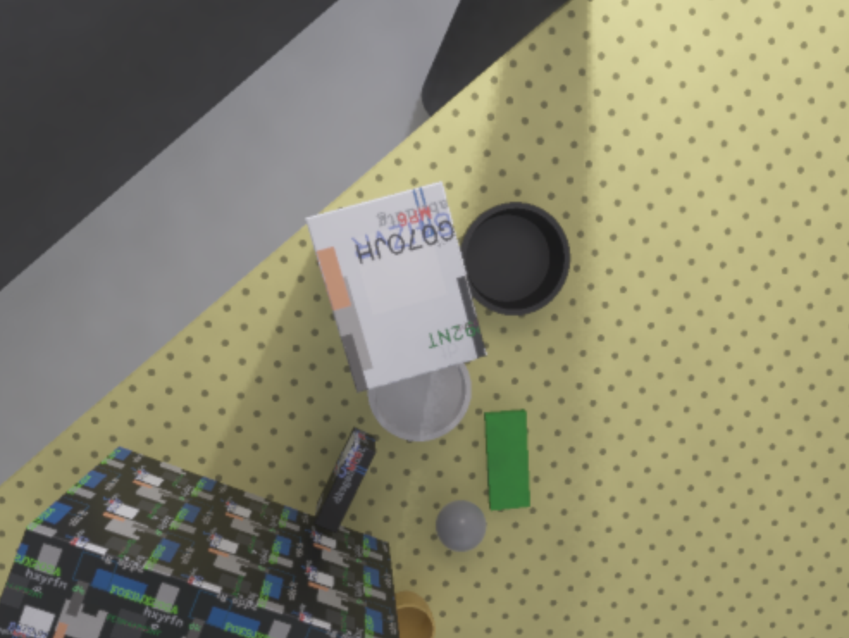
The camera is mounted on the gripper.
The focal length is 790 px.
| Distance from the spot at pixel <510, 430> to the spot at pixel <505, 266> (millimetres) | 132 |
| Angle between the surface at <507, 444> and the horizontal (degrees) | 0 |
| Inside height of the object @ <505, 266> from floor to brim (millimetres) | 32 |
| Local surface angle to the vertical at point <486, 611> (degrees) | 90 |
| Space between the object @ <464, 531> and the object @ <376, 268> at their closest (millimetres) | 144 |
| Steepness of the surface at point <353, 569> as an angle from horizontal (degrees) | 90 |
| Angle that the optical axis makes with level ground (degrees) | 83 |
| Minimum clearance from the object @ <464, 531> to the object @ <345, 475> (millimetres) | 72 |
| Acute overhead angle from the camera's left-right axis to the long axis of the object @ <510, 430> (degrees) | 86 |
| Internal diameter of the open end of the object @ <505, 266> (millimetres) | 76 |
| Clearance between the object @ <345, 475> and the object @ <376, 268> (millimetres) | 69 |
